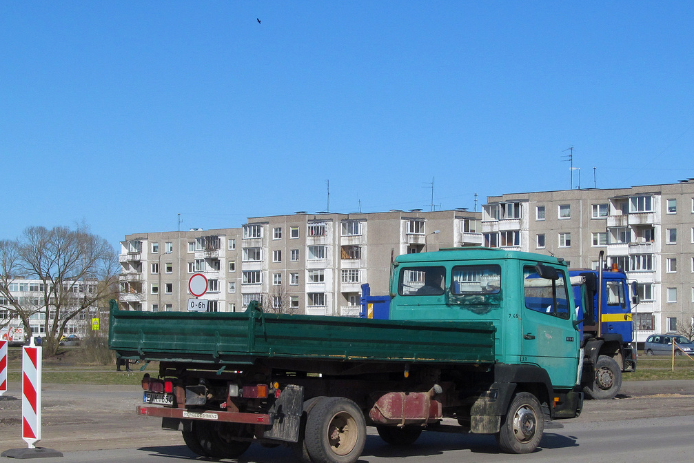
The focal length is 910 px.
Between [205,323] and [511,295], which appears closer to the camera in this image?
[205,323]

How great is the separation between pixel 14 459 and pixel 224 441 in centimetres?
255

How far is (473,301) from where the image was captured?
12285 millimetres

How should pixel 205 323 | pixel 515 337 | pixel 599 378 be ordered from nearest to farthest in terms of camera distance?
pixel 205 323
pixel 515 337
pixel 599 378

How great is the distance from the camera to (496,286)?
12.1m

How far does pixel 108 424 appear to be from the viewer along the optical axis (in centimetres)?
1627

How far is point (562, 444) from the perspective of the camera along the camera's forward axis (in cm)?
1366

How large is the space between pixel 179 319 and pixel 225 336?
30.2 inches

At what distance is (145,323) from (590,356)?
15602 millimetres

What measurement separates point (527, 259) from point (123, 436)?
6.87 meters

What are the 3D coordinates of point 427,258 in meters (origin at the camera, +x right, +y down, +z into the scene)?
(1.13, 0.38, 12.75)

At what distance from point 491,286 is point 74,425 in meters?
8.07

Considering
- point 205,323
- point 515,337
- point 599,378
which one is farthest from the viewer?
point 599,378

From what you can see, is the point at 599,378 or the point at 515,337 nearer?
the point at 515,337

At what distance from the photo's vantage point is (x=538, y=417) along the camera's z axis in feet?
40.7

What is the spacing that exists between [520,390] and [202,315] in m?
4.83

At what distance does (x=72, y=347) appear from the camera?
230 feet

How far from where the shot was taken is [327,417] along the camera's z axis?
402 inches

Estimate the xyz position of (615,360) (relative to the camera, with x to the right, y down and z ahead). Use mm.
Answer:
(7218, 3470, 24641)

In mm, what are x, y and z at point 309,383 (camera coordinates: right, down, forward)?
(-436, 1741, 10440)

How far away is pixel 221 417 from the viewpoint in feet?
33.3

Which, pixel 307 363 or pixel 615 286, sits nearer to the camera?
pixel 307 363

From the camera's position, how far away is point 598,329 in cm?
2250
